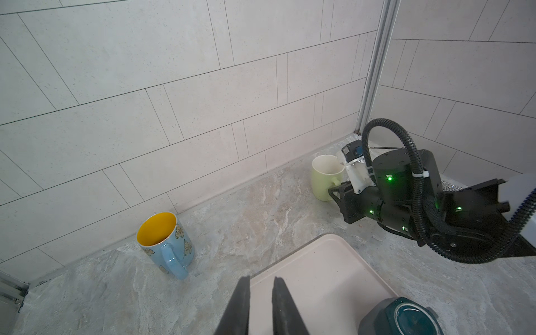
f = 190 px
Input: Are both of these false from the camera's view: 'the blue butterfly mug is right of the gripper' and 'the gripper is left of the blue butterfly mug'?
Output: yes
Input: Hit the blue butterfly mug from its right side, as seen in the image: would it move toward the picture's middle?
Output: no
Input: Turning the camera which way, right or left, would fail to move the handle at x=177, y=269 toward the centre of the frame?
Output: right
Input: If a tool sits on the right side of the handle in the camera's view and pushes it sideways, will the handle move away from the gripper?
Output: yes
